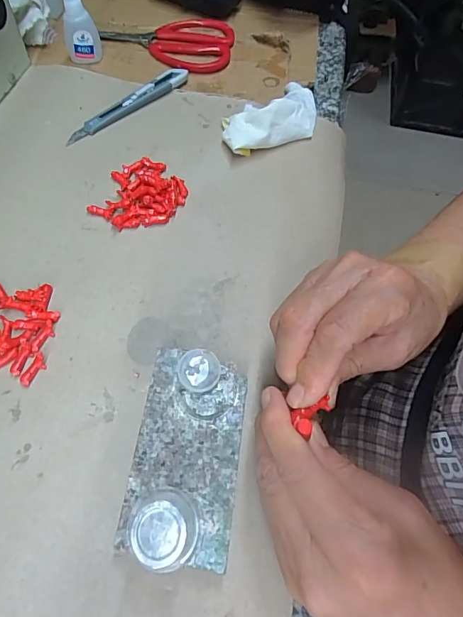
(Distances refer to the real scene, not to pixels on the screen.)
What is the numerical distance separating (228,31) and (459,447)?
44.3 cm

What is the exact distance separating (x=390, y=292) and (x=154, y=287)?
167 mm

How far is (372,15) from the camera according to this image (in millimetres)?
1407

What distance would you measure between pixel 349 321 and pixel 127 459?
0.16 m

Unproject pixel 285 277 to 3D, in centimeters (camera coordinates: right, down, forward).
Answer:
(4.1, -2.6, 32.1)

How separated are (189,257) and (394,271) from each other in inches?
6.17

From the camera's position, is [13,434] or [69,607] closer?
[69,607]

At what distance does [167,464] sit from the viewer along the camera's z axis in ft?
0.80

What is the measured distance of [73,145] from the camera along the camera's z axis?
353 mm

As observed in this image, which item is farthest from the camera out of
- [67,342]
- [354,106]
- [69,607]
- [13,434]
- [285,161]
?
[354,106]

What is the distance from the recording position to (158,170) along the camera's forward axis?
34.4 centimetres

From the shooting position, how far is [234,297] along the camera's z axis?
1.020ft

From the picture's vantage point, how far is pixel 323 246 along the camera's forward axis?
0.34 m

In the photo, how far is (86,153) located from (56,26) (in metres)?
0.23

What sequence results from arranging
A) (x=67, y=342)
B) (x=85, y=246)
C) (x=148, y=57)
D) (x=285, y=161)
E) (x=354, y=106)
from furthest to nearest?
1. (x=354, y=106)
2. (x=148, y=57)
3. (x=285, y=161)
4. (x=85, y=246)
5. (x=67, y=342)

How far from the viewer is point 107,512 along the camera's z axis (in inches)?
9.75

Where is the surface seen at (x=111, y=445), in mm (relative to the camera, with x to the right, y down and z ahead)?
(-77, 84, 262)

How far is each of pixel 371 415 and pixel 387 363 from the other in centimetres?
10.9

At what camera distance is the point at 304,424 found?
0.20 meters

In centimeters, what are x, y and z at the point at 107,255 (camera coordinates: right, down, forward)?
(-9.9, -4.3, 31.4)

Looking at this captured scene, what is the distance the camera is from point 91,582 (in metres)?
0.23

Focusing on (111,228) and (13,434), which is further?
(111,228)

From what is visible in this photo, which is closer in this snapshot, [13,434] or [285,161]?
[13,434]
